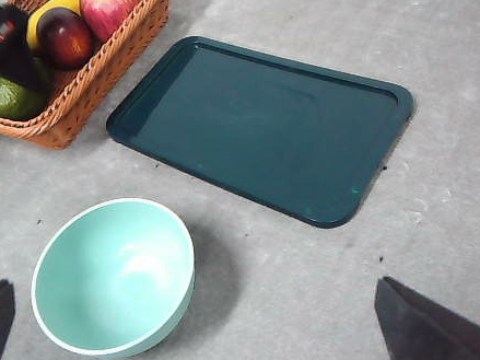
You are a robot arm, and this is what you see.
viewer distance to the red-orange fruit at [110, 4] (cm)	54
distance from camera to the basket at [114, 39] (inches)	20
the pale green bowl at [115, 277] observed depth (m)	0.40
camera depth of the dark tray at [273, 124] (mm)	465
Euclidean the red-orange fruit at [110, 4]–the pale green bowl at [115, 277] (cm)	30
